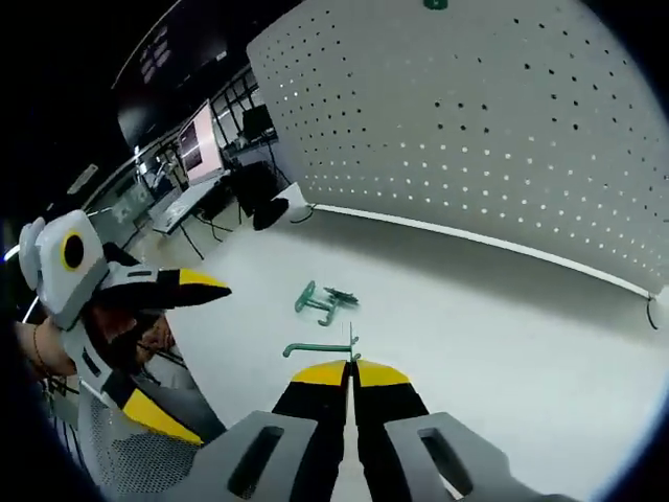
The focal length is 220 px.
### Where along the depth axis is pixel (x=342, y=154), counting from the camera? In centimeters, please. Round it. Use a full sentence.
The distance between the lens and pixel (x=342, y=154) is 31 cm.

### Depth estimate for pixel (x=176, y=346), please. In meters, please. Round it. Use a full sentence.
Pixel (x=176, y=346) appears at a camera distance of 0.58 m.

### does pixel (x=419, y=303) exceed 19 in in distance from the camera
nope

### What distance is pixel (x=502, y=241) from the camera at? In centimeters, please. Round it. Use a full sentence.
From where the picture was taken, pixel (x=502, y=241) is about 25 cm away.

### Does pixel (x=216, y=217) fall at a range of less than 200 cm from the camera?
nope

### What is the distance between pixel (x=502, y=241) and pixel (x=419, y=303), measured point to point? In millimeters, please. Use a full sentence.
From pixel (x=502, y=241) to pixel (x=419, y=303) it is 154 mm.

